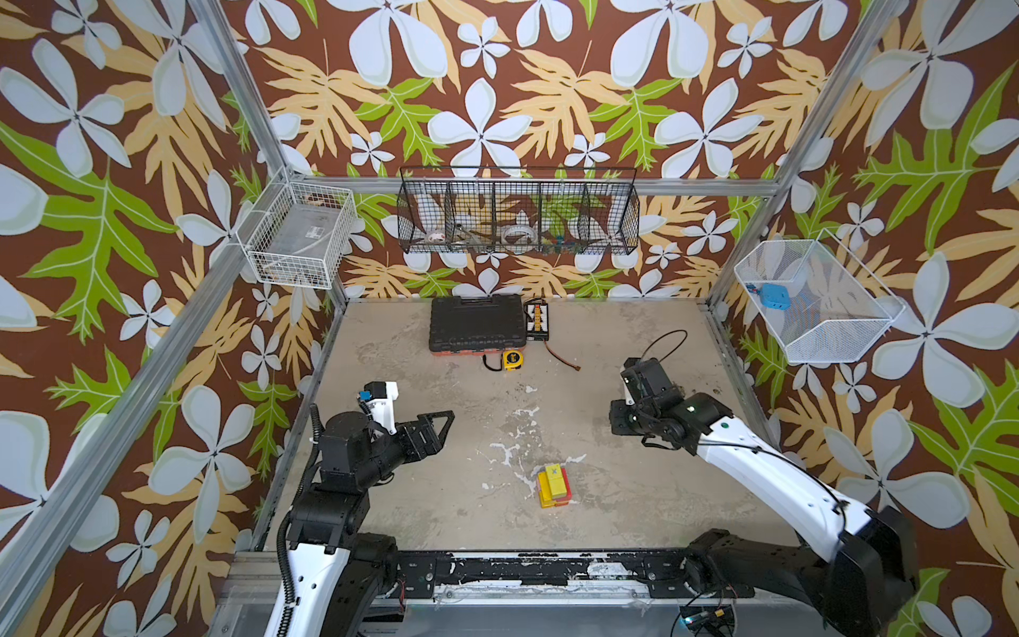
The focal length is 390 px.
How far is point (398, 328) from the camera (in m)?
1.17
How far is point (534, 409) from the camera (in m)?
0.99
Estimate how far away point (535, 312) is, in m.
1.18
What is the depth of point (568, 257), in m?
1.15
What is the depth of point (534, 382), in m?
1.04
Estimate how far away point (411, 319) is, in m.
1.18
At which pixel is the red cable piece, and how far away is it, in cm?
(555, 356), 109.0 cm
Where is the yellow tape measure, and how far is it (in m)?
(513, 359), 1.057 m
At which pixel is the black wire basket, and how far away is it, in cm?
(572, 210), 98.3 cm
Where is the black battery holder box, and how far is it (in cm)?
(537, 314), 116.5 cm
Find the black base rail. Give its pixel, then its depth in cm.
(676, 574), 75.8 cm
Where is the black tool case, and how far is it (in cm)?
(478, 323), 113.3 cm
